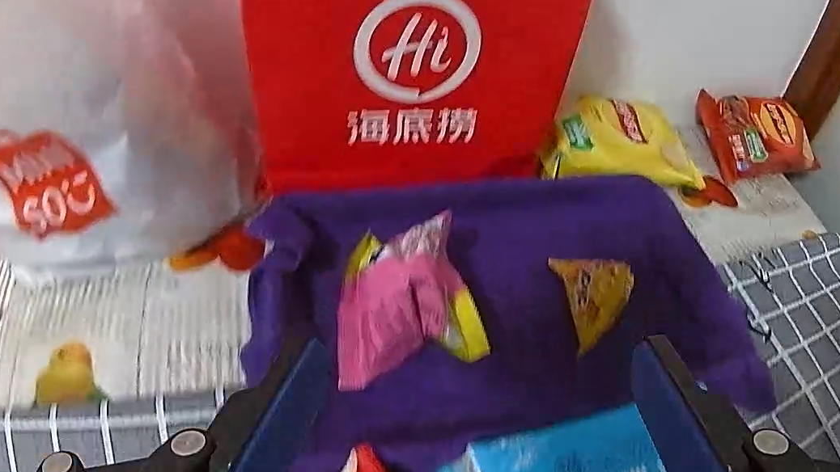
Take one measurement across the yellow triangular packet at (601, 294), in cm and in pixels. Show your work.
True size ≈ 5.1 cm
Edges: (568, 306), (634, 283)
Size in pixels = √((634 - 568)² + (306 - 283)²) = 70 px
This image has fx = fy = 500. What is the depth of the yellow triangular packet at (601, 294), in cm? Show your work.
Distance from the camera = focal length · true size / size in pixels = 500 · 5.1 / 70 = 36.4 cm
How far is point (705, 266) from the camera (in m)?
0.381
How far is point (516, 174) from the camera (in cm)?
42.2
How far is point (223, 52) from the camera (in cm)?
36.4
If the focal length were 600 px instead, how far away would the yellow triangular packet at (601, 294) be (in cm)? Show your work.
Distance from the camera = focal length · true size / size in pixels = 600 · 5.1 / 70 = 43.7 cm
